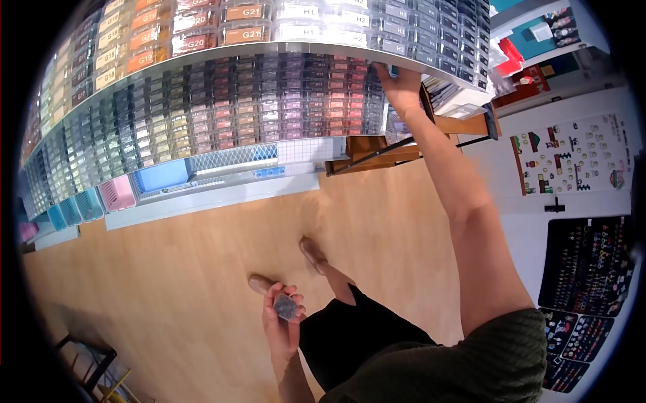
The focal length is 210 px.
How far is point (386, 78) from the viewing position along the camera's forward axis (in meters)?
0.33

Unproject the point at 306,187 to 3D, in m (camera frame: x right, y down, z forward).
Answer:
(-0.154, -0.073, 1.151)

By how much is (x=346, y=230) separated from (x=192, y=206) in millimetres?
920

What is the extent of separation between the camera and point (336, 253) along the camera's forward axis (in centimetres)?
122.2

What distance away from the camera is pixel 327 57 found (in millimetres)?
326

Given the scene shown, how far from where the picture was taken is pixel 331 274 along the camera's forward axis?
37.14 inches

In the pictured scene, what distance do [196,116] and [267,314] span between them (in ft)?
1.22

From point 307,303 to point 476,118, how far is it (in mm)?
1179

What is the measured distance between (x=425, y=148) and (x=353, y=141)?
2.077 feet

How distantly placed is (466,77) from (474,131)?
43.5 centimetres

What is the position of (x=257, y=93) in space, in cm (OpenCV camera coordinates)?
(-13.7, -19.1, 31.6)

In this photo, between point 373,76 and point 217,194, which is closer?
point 373,76

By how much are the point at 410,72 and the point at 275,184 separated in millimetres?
896

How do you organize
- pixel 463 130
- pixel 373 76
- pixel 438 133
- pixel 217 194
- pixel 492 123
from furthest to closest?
pixel 217 194
pixel 492 123
pixel 463 130
pixel 373 76
pixel 438 133

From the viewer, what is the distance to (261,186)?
1.04 m

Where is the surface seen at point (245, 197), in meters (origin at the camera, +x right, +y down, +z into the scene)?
(-0.466, -0.017, 1.028)

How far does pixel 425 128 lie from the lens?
31.5cm

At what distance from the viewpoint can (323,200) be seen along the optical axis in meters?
1.21

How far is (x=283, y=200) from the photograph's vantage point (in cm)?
111.8

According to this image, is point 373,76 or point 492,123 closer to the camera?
point 373,76

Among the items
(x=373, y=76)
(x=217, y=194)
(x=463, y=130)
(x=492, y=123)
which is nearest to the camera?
(x=373, y=76)

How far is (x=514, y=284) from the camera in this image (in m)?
0.14
